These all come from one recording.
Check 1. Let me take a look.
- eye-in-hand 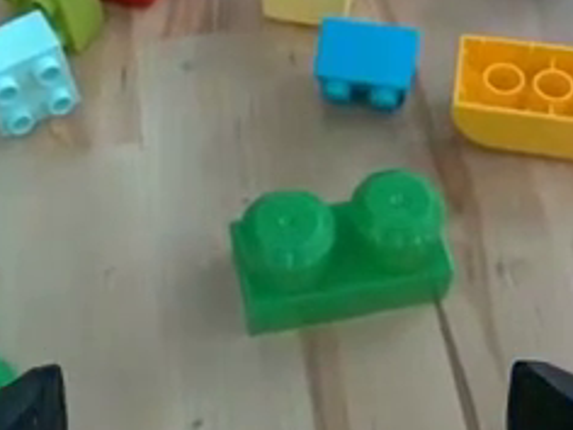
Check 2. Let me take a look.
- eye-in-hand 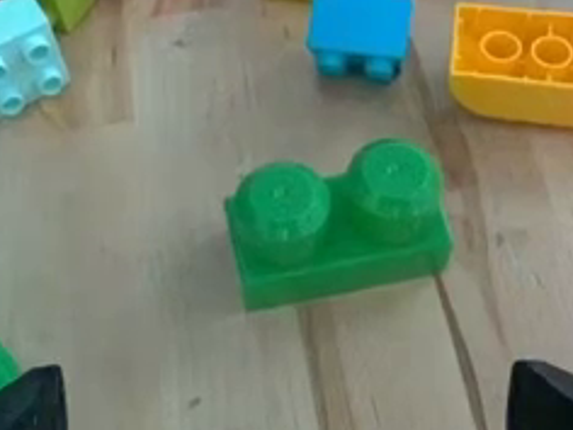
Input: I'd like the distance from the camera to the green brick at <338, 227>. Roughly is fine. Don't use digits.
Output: two hundred twenty-seven millimetres
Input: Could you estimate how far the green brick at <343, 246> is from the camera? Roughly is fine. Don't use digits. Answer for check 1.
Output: two hundred thirty-one millimetres
